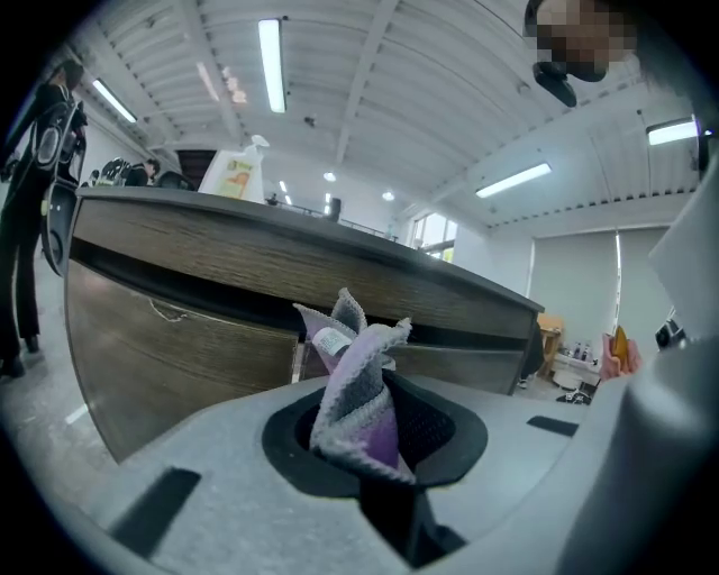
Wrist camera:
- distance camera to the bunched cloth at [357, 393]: 75 millimetres.
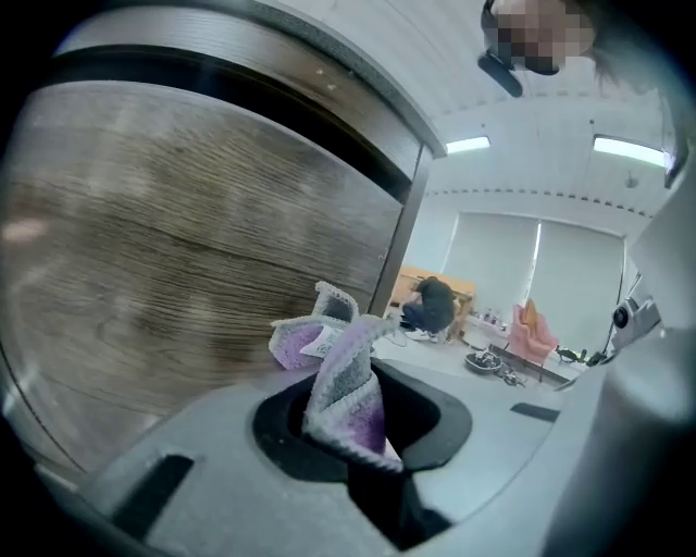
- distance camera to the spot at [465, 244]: 3171 millimetres.
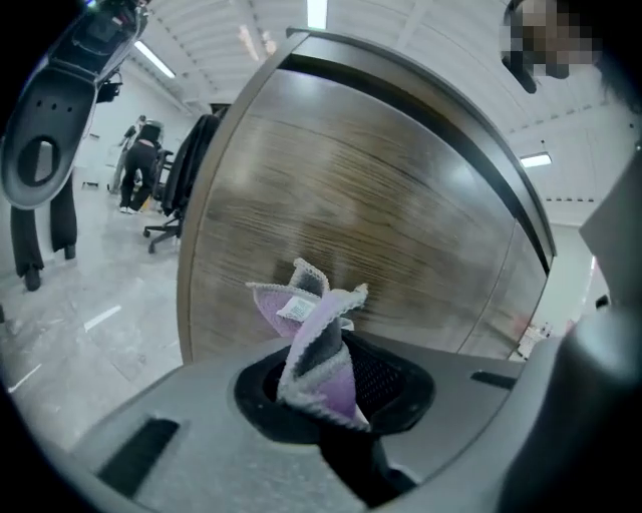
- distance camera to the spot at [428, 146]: 199 millimetres.
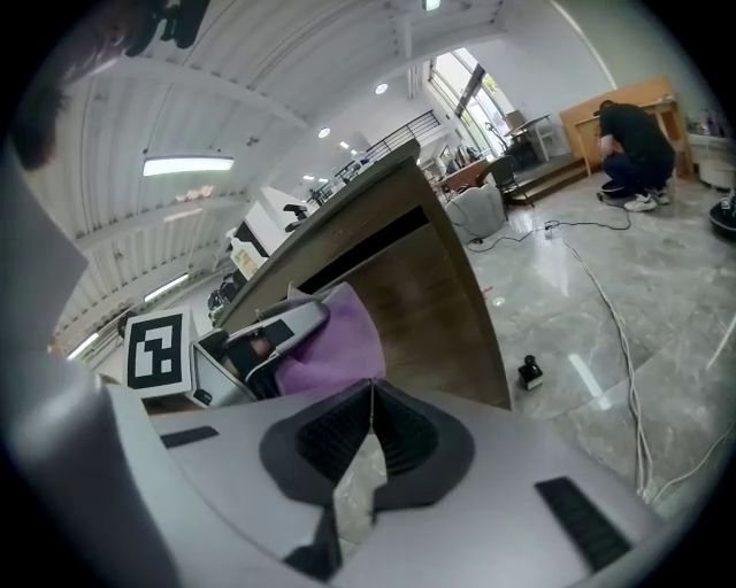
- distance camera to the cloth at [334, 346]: 176 millimetres.
